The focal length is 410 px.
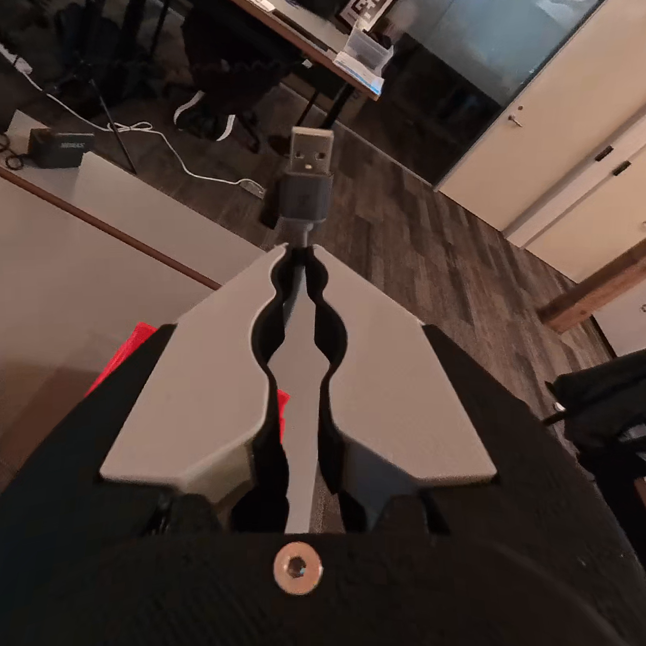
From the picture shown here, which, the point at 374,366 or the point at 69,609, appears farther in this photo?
the point at 374,366

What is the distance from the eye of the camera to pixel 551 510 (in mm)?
65

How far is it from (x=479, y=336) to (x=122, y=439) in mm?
2910

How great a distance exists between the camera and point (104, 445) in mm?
70

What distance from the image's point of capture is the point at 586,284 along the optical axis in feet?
10.835

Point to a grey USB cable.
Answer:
[306,197]

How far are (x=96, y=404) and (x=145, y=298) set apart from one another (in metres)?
0.602

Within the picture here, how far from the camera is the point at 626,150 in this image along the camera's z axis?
12.167ft

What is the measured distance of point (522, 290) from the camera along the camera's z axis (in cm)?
374.7

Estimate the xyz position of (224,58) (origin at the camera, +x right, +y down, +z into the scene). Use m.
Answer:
(-0.439, -1.191, 1.701)

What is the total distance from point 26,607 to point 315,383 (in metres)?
0.683

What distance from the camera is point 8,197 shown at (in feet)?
1.931

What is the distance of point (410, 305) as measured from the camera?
8.244 ft

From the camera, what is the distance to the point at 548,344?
331.4 cm

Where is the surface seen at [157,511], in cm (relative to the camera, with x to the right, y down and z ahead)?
(-2.4, 2.7, 6.2)

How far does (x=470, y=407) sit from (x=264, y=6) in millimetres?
1886
